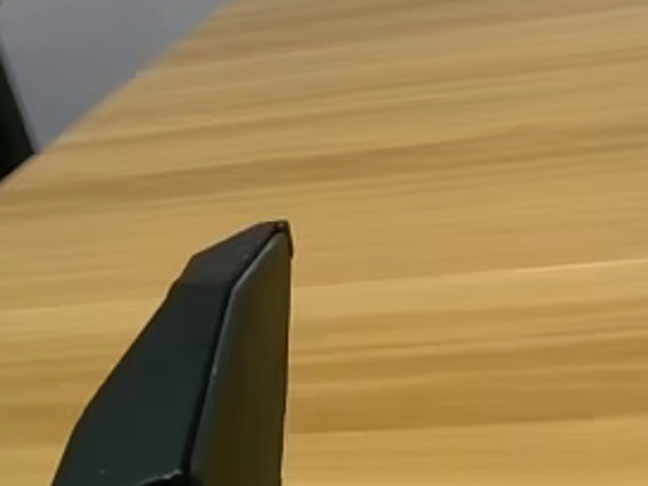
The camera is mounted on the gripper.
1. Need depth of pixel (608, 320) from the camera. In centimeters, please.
27.8cm.
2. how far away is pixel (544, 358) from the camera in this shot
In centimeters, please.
27.0cm.
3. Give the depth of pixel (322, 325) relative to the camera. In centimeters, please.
31.2cm.
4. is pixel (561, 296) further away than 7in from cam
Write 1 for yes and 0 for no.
1
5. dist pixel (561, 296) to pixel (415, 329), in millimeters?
48mm.
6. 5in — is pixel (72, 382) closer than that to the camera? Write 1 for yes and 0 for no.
0
